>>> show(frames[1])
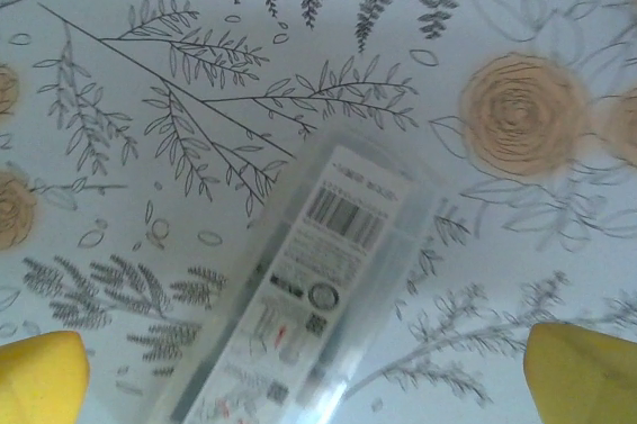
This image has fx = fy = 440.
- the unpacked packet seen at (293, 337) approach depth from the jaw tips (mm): 23
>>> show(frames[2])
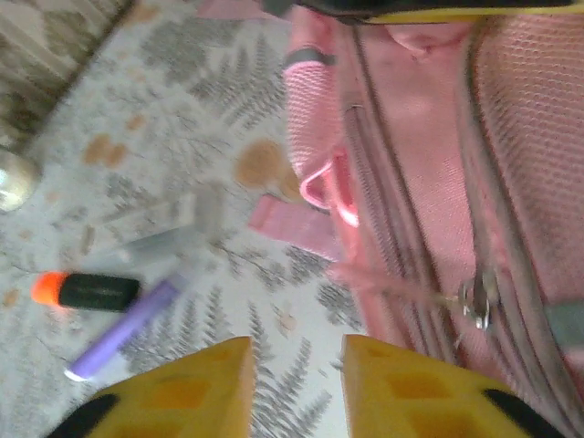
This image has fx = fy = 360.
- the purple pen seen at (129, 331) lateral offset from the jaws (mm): left 111
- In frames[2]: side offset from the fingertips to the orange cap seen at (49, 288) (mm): left 195
